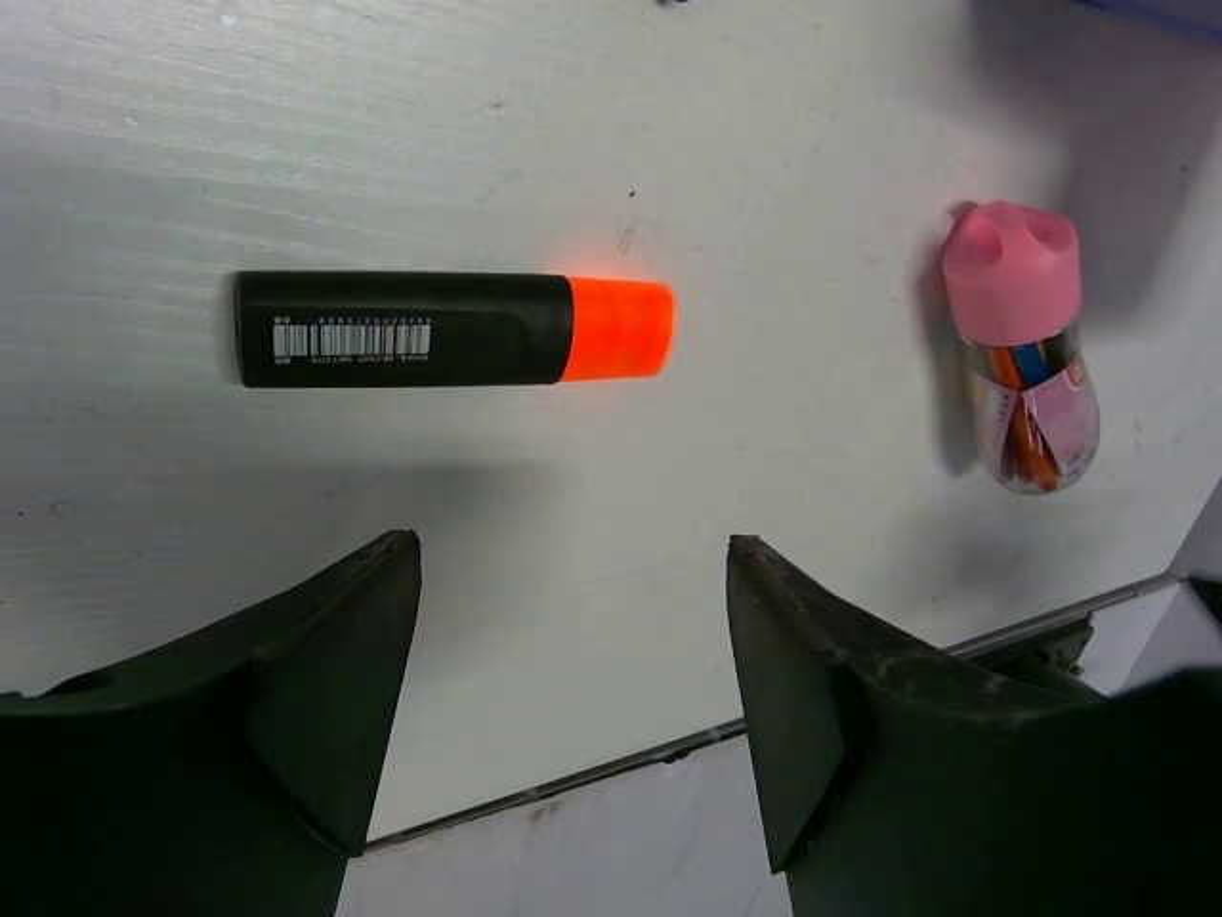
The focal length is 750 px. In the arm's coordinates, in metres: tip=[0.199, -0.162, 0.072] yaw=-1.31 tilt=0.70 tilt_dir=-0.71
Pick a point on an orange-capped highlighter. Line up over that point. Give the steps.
Orange-capped highlighter: pixel (455, 329)
Spot straight below the gripper: (441, 435)
Gap right in the picture ~ 0.000 m
Gap up in the picture ~ 0.032 m
Picture right, in the arm's axes = (cos(yaw), sin(yaw)) = (cos(-1.31), sin(-1.31)) = (0.258, -0.966)
Picture up, in the arm's axes = (-sin(yaw), cos(yaw)) = (0.966, 0.258)
Move = gap right * picture right + gap up * picture up = 0.000 * (0.258, -0.966) + 0.032 * (0.966, 0.258) = (0.031, 0.008) m
Goal = tip + move = (0.199, -0.162) + (0.031, 0.008) = (0.230, -0.154) m
Length of the move = sqrt(0.031**2 + 0.008**2) = 0.032 m
Lined up before the move (within 0.02 m)? 0.032 >= 0.02, so no
